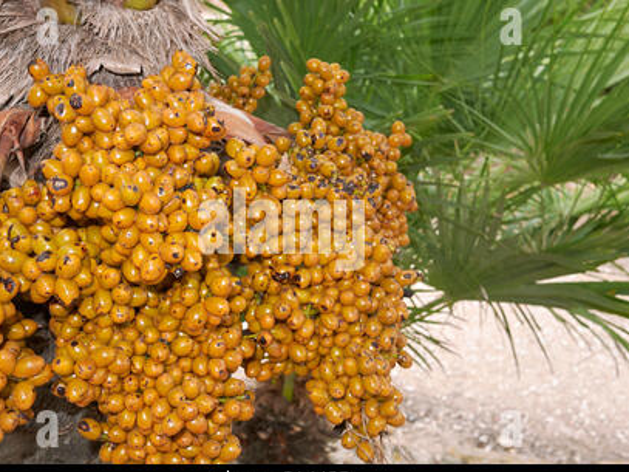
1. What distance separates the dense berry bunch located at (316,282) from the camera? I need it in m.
approx. 0.653 m
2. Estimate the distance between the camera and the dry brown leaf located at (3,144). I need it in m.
approx. 0.619 m
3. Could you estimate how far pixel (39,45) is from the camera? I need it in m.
approx. 0.656 m
